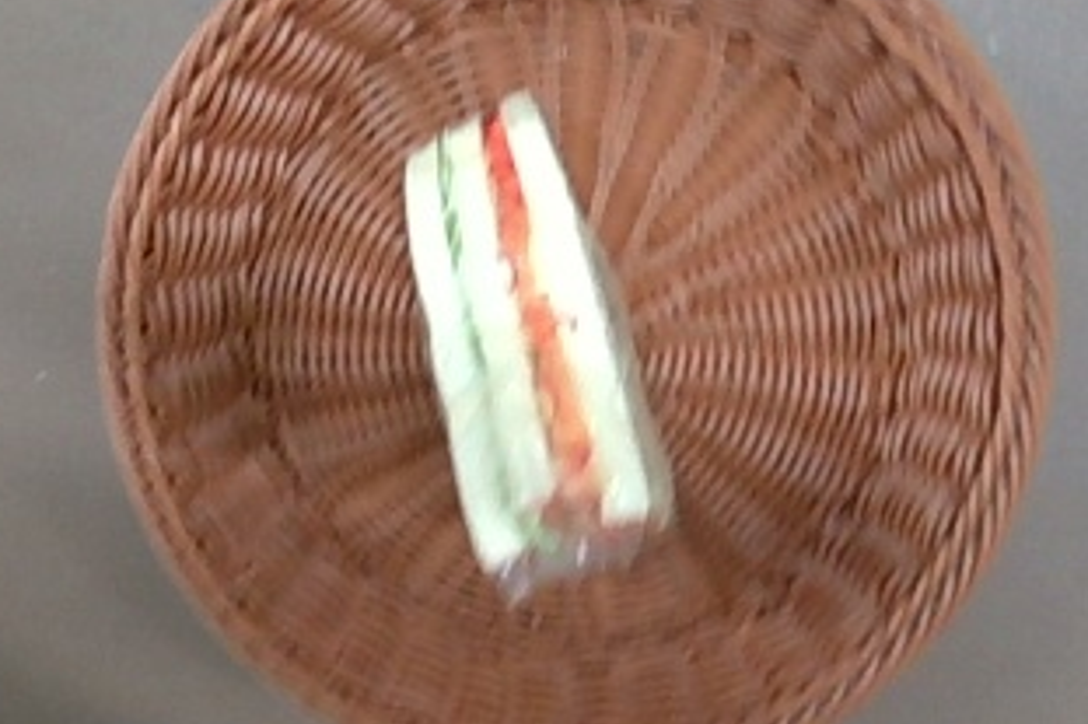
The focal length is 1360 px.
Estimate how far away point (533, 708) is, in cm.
47.4
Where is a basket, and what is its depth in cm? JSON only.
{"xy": [893, 501], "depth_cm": 44.7}
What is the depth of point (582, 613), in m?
0.484
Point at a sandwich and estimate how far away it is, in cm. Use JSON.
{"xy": [530, 348], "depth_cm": 37.1}
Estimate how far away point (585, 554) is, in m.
0.356
